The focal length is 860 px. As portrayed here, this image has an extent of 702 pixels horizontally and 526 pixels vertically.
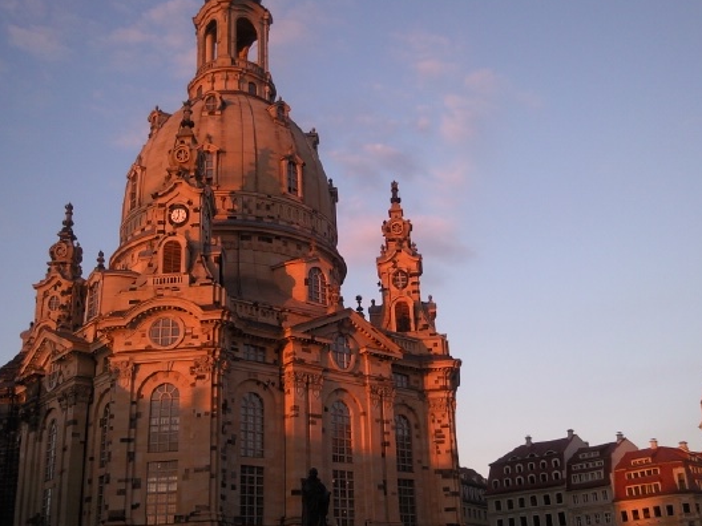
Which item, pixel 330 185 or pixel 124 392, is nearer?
pixel 124 392

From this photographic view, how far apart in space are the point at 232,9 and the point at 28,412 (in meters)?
40.4

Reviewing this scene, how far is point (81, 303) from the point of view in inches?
2671

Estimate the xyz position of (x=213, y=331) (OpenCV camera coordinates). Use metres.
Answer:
(-8.20, 4.08, 51.11)

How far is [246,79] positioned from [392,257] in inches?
840

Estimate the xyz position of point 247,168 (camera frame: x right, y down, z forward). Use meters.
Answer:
(-7.98, -7.36, 66.60)

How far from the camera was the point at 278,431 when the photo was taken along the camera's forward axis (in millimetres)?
53981

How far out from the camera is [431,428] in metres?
62.8

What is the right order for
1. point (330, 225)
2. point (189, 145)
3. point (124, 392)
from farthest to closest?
1. point (330, 225)
2. point (189, 145)
3. point (124, 392)

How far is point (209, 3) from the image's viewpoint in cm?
8009

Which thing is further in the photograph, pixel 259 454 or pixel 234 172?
pixel 234 172

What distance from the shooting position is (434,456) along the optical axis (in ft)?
203

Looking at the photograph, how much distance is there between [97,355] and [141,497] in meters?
11.2

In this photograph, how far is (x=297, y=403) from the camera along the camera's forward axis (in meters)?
54.0

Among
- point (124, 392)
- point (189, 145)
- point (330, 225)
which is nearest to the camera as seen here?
point (124, 392)

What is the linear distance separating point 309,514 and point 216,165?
34033 mm

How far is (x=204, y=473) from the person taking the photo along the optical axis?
48.3m

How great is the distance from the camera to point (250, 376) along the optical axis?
5394 centimetres

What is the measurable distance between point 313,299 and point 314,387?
880 centimetres

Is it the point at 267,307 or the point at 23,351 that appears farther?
the point at 23,351

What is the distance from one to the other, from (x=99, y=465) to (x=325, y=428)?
14.2 metres

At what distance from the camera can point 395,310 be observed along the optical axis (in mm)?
68224

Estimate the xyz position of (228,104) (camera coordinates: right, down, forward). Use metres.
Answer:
(-10.10, -13.05, 70.79)
